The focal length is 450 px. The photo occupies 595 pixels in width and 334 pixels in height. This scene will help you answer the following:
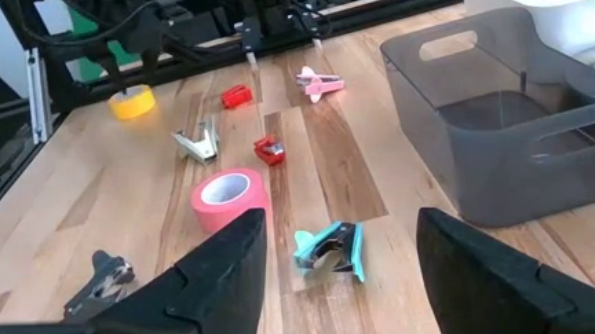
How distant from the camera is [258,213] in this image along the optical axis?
0.10m

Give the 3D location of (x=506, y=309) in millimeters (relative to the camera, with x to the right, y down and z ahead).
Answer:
(32, 22, 68)

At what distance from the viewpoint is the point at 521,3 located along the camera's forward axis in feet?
1.32

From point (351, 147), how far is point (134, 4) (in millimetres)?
325

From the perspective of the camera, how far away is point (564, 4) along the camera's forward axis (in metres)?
0.38

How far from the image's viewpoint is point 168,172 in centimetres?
47.5

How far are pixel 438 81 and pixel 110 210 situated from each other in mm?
345

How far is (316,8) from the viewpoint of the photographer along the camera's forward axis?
740mm

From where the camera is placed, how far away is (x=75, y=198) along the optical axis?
0.48 meters

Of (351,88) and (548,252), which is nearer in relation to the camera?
(548,252)

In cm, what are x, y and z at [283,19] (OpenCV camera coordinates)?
(-2.3, -23.9, 71.2)

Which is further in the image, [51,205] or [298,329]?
[51,205]

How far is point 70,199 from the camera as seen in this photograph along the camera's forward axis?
47.9cm

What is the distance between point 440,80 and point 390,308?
24.9 centimetres

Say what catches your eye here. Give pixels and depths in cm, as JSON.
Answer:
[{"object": "roll", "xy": [132, 103], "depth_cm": 63.0}]

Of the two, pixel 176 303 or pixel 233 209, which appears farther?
pixel 233 209

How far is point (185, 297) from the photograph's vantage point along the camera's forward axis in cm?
6.5

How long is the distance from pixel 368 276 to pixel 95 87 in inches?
24.84
